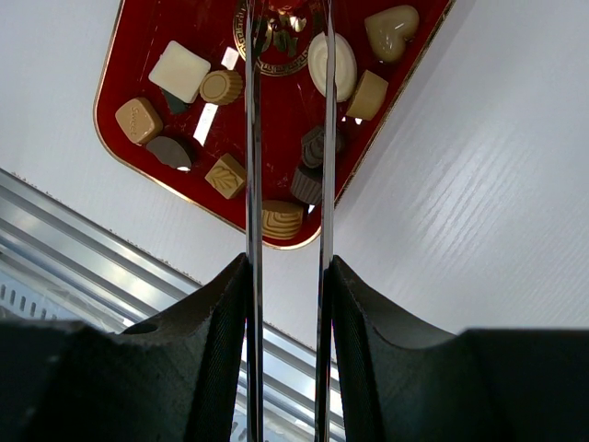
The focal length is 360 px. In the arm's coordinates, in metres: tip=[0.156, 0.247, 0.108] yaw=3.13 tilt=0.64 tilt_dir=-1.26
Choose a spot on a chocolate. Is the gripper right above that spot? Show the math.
Chocolate: pixel (306, 189)
Going straight down, the gripper lands at: (321, 216)
Offset right in the picture: about -0.009 m
Offset up in the picture: about 0.018 m
Picture right, in the arm's axes = (cos(yaw), sin(yaw)) = (cos(3.13), sin(3.13)) = (-1.000, 0.012)
Picture up, in the arm's axes = (-sin(yaw), cos(yaw)) = (-0.012, -1.000)
Move = offset right * picture right + offset up * picture up = -0.009 * (-1.000, 0.012) + 0.018 * (-0.012, -1.000) = (0.009, -0.018) m
Target = tip + move = (0.156, 0.247) + (0.009, -0.018) = (0.165, 0.229) m
Distance to move = sqrt(0.009^2 + (-0.018)^2) = 0.02012 m
Lined up (within 0.02 m)? 0.02012 >= 0.02, so no
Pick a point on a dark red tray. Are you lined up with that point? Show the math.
Dark red tray: pixel (205, 27)
Going straight down, the gripper lands at: (321, 216)
Offset right in the picture: about -0.075 m
Offset up in the picture: about 0.112 m
Picture right, in the arm's axes = (cos(yaw), sin(yaw)) = (cos(3.13), sin(3.13)) = (-1.000, 0.012)
Picture up, in the arm's axes = (-sin(yaw), cos(yaw)) = (-0.012, -1.000)
Move = offset right * picture right + offset up * picture up = -0.075 * (-1.000, 0.012) + 0.112 * (-0.012, -1.000) = (0.074, -0.113) m
Target = tip + move = (0.156, 0.247) + (0.074, -0.113) = (0.230, 0.134) m
Distance to move = sqrt(0.074^2 + (-0.113)^2) = 0.135 m
Lined up (within 0.02 m)? 0.135 >= 0.02, so no
